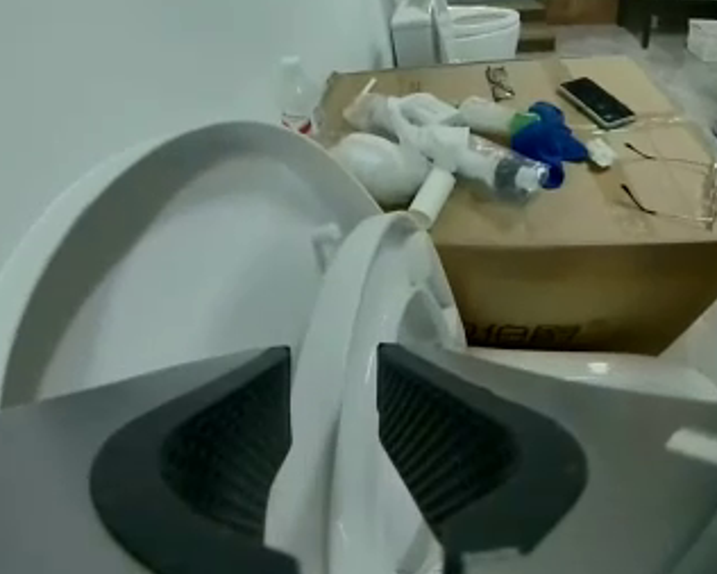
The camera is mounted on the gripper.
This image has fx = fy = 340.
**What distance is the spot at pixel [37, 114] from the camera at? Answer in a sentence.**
The camera is separated from the spot at pixel [37, 114] by 21.5cm.

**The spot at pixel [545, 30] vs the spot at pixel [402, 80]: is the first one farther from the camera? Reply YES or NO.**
YES

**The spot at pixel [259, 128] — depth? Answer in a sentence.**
From the lens, the spot at pixel [259, 128] is about 17.9cm away.

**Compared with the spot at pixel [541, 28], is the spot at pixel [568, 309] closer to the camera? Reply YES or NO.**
YES

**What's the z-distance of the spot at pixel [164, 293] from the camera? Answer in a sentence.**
From where the picture was taken, the spot at pixel [164, 293] is about 15.7cm away.

